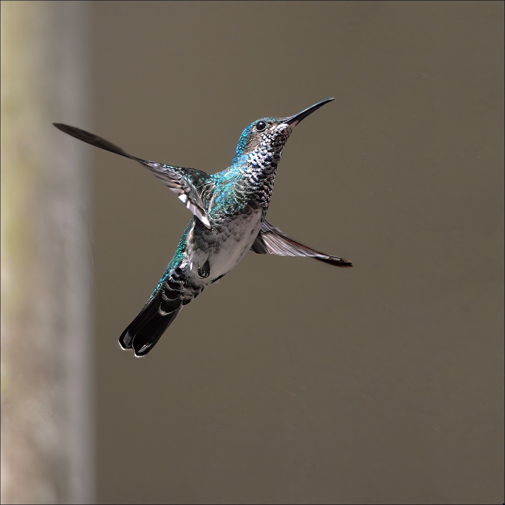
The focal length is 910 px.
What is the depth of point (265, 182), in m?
0.290
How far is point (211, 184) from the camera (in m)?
0.300
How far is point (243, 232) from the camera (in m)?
0.292
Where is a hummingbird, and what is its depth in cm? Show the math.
Location: (214, 222)
Edges: (128, 348), (331, 97)
Apparent size = sqrt((331 - 128)^2 + (348 - 97)^2) = 323 px
Actual size: about 10.5 cm
Distance = focal length * actual size / apparent size = 910 * 10.5 / 323 = 29.6 cm
